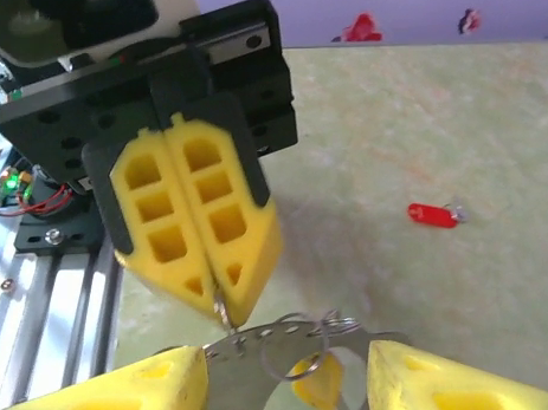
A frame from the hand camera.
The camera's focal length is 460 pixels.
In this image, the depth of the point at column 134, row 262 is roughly 14 centimeters.
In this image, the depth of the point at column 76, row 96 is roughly 15 centimeters.
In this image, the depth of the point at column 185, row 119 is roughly 15 centimeters.
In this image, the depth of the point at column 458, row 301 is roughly 37 centimeters.
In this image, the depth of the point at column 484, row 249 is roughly 41 centimeters.
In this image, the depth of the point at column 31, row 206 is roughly 41 centimeters.
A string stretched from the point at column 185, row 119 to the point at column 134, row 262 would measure 5 centimeters.
